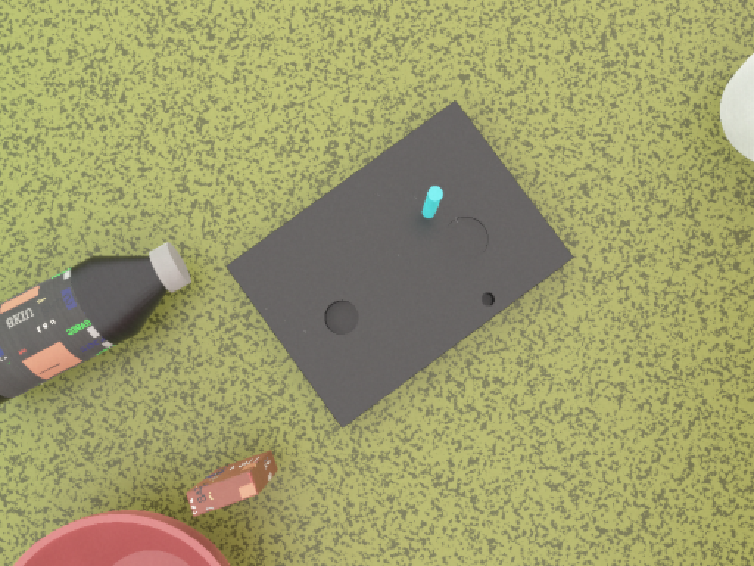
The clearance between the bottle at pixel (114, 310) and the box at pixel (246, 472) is 10.1 cm.
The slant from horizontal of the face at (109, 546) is 47 deg.
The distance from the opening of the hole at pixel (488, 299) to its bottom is 1.4 cm.
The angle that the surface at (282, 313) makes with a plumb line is 90 deg.
